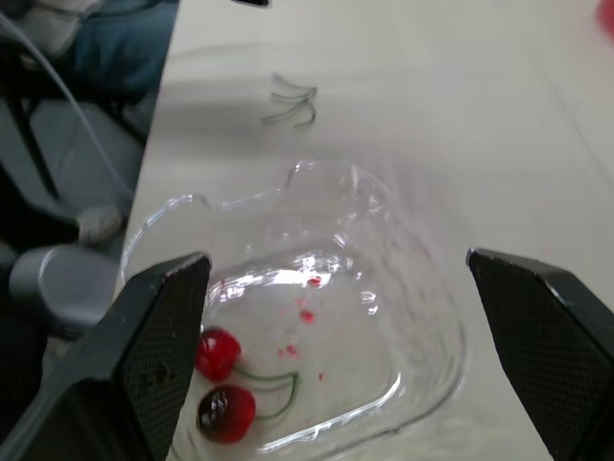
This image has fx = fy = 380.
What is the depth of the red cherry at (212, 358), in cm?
20.9
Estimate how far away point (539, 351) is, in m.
0.07
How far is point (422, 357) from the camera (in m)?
0.23
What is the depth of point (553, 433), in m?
0.07
